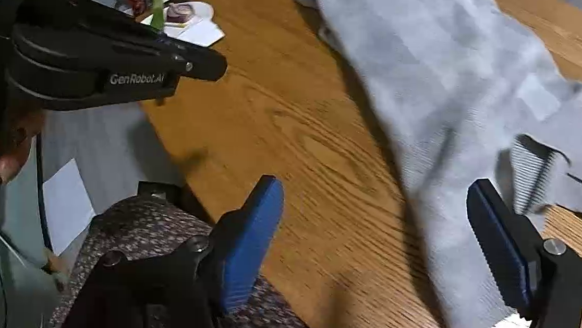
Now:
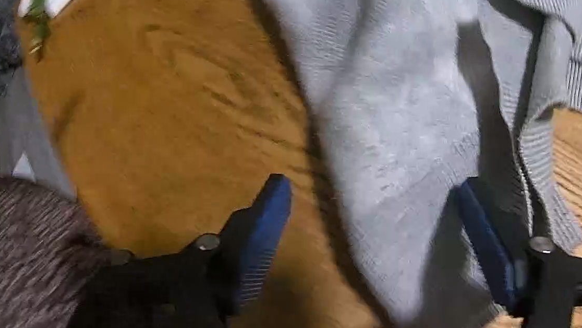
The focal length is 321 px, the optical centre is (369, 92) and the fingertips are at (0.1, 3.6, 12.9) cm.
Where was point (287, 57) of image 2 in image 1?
[393, 160]
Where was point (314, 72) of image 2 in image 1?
[412, 173]
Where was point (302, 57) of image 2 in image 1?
[404, 163]
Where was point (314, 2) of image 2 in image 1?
[413, 128]
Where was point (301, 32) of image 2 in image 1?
[404, 147]
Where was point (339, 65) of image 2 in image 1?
[428, 172]
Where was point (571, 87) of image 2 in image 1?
[563, 193]
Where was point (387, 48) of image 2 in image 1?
[459, 167]
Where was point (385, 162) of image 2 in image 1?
[453, 227]
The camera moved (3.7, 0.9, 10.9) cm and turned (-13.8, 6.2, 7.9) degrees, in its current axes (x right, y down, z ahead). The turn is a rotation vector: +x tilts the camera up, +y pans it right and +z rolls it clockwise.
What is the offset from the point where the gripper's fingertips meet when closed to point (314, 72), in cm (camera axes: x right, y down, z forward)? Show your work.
In image 1: (412, 173)
Lens distortion: small
Corrected for the turn = (412, 173) rotated by (13.8, -6.2, -7.9) degrees = (381, 90)
Parallax in x = 381 − 314 = 67 px
Pixels from centre = 381 − 369 = 12 px
Depth = (focal length × move right − pixels from centre × move ahead) / parallax = (321 × 3.7 − 12 × 10.9) / 67 = (1187.7 − 130.8) / 67 = 1056.9 / 67 = 15.8 cm
Right of the camera = (x − centre x) × depth / focal length = (314 − 369) × 15.8 / 321 = -2.7 cm
Down from the camera = (y − centre y) × depth / focal length = (72 − 92) × 15.8 / 321 = -1.0 cm
From the fingertips = (right, down, depth) − fingertips = (-2.7, -1.0, 15.8) − (0.1, 3.6, 12.9) = (-2.8, -4.6, 2.9) cm
Would closing now pinch that exact spot? no
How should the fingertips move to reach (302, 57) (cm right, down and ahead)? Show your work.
In image 1: (404, 163)
Lens distortion: small
Corrected for the turn = (404, 163) rotated by (13.8, -6.2, -7.9) degrees = (373, 82)
Parallax in x = 373 − 302 = 71 px
Pixels from centre = 373 − 369 = 4 px
Depth = (focal length × move right − pixels from centre × move ahead) / parallax = (321 × 3.7 − 4 × 10.9) / 71 = (1187.7 − 43.6) / 71 = 1144.1 / 71 = 16.1 cm
Right of the camera = (x − centre x) × depth / focal length = (302 − 369) × 16.1 / 321 = -3.4 cm
Down from the camera = (y − centre y) × depth / focal length = (57 − 92) × 16.1 / 321 = -1.8 cm
From the fingertips = (right, down, depth) − fingertips = (-3.4, -1.8, 16.1) − (0.1, 3.6, 12.9) = (-3.5, -5.4, 3.2) cm
Would closing now pinch that exact spot? no
